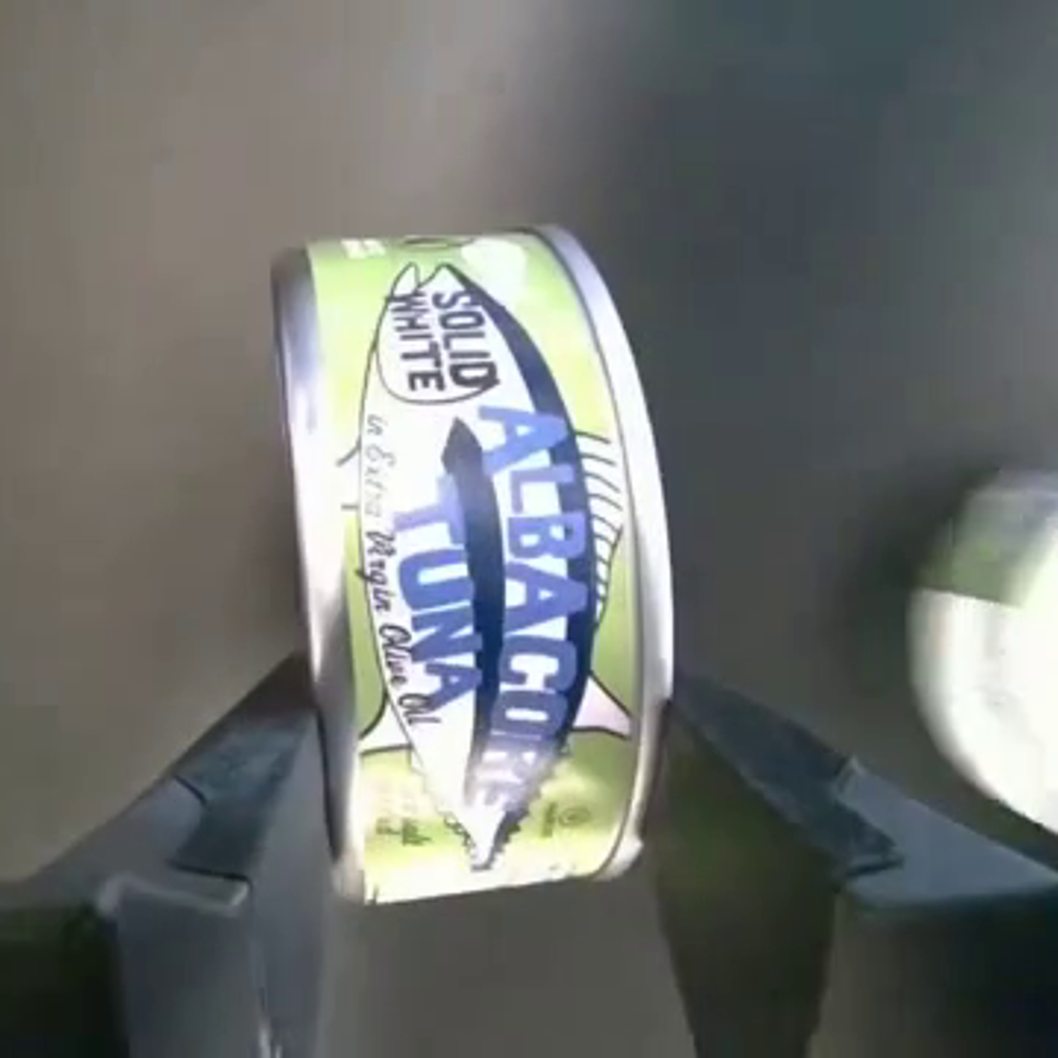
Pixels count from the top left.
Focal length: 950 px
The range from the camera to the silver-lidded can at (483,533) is 8.9 cm.
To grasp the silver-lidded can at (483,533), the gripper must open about 3.5 cm.
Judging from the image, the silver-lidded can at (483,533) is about 6.8 cm long.
